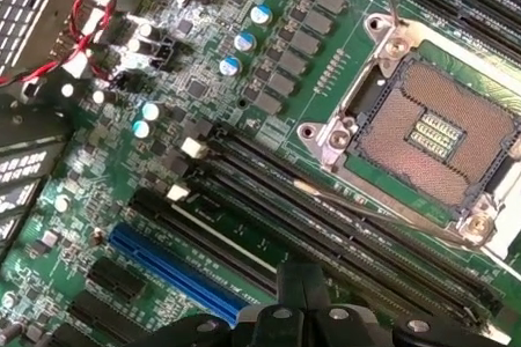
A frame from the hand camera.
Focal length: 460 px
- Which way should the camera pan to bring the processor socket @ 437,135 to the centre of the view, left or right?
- Right.
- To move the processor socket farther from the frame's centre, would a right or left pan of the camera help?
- Left.
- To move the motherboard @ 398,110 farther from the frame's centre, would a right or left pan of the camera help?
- Left.
